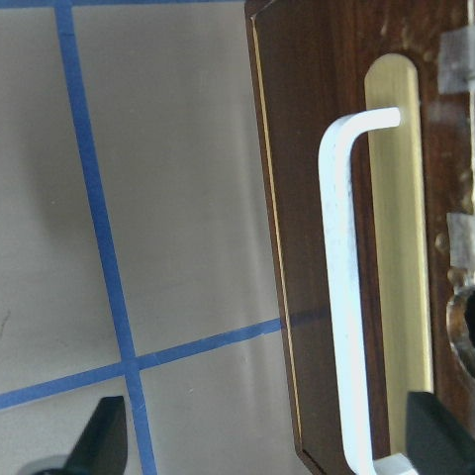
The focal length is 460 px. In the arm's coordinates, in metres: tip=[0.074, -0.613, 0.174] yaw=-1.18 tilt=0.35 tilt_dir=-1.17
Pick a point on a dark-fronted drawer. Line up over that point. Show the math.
Dark-fronted drawer: pixel (304, 198)
Where the gripper would land: (162, 297)
Offset right in the picture ≈ 0.081 m
Offset up in the picture ≈ 0.067 m
Picture right, in the arm's axes = (cos(yaw), sin(yaw)) = (cos(-1.18), sin(-1.18)) = (0.381, -0.925)
Picture up, in the arm's axes = (-sin(yaw), cos(yaw)) = (0.925, 0.381)
Move = offset right * picture right + offset up * picture up = 0.081 * (0.381, -0.925) + 0.067 * (0.925, 0.381) = (0.093, -0.049) m
New position = tip + move = (0.074, -0.613) + (0.093, -0.049) = (0.167, -0.662) m
Length of the move = sqrt(0.093^2 + (-0.049)^2) = 0.105 m
Lined up before the move (within 0.02 m)? 0.105 >= 0.02, so no
